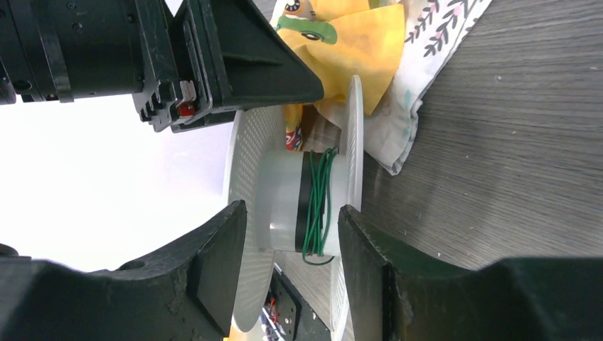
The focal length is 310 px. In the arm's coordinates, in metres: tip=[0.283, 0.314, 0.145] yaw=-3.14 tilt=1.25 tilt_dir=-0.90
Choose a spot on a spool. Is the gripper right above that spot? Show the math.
Spool: pixel (281, 202)
Spot straight below the gripper: (465, 196)
Offset right in the image ~ -0.068 m
Offset up in the image ~ -0.005 m
Image right, in the arm's axes = (cos(yaw), sin(yaw)) = (cos(-3.14), sin(-3.14)) = (-1.000, -0.002)
Image up, in the arm's axes = (-sin(yaw), cos(yaw)) = (0.002, -1.000)
Move = offset right * image right + offset up * image up = -0.068 * (-1.000, -0.002) + (-0.005) * (0.002, -1.000) = (0.068, 0.005) m
Goal = tip + move = (0.283, 0.314) + (0.068, 0.005) = (0.351, 0.319) m
Distance to move = sqrt(0.068**2 + 0.005**2) = 0.068 m
Lined up (within 0.02 m)? 0.068 >= 0.02, so no
